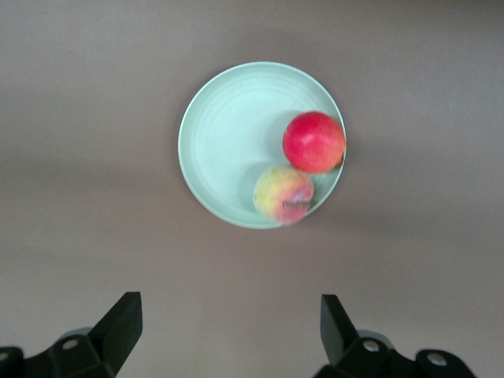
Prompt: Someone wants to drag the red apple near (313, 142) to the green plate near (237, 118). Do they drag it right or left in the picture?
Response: left

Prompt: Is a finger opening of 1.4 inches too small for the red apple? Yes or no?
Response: yes

